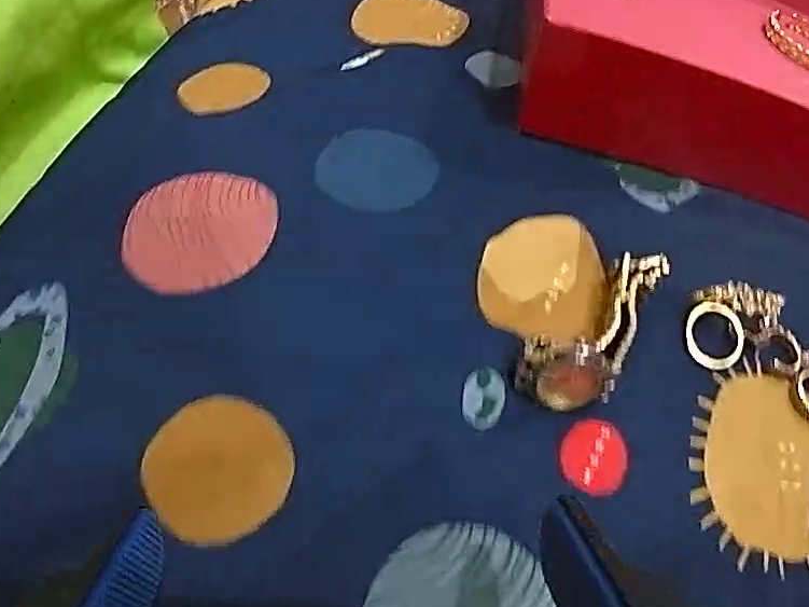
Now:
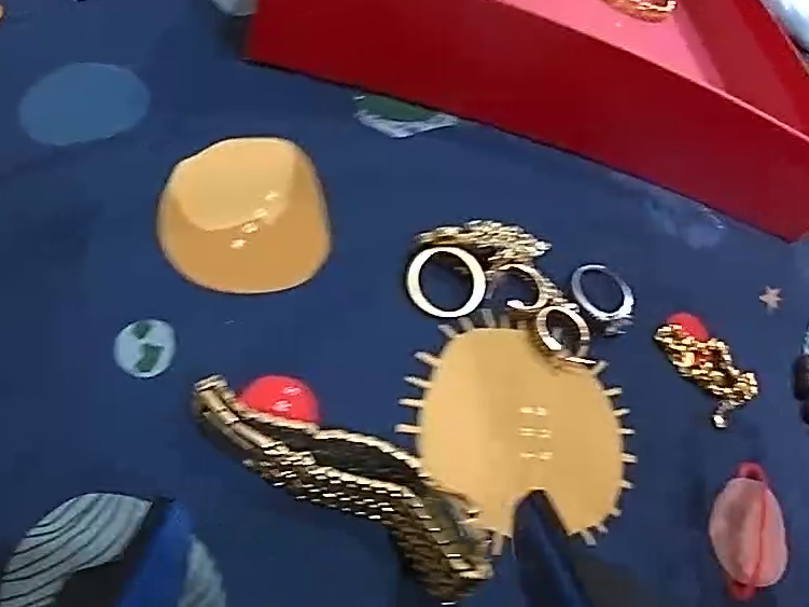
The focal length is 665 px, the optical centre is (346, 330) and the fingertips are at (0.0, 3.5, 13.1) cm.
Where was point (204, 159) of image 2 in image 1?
[507, 236]
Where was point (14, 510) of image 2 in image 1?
[375, 544]
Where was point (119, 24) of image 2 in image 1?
[388, 94]
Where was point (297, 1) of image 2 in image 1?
[563, 80]
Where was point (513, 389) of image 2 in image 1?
[772, 429]
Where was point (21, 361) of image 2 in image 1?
[369, 409]
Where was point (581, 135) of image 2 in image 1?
[794, 194]
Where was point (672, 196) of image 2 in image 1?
out of view
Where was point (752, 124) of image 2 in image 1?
out of view
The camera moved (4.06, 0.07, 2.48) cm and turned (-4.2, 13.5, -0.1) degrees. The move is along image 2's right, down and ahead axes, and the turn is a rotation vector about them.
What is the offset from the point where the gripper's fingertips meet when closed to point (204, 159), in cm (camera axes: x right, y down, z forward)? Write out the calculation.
Match in image 1: (507, 236)
Lens distortion: too large to triangulate
Depth ≈ 16.9 cm
Right of the camera ≈ -3.8 cm
Down from the camera ≈ -4.5 cm
Offset = (right, down, depth) - fingertips = (-3.8, -4.5, 16.9) - (0.0, 3.5, 13.1) = (-3.8, -8.0, 3.8) cm
Between the fingers? no
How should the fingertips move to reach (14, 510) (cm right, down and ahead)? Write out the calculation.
Match in image 1: (375, 544)
Lens distortion: too large to triangulate
Depth ≈ 12.3 cm
Right of the camera ≈ -6.9 cm
Down from the camera ≈ 3.8 cm
Offset = (right, down, depth) - fingertips = (-6.9, 3.8, 12.3) - (0.0, 3.5, 13.1) = (-6.9, 0.3, -0.8) cm
Between the fingers? no
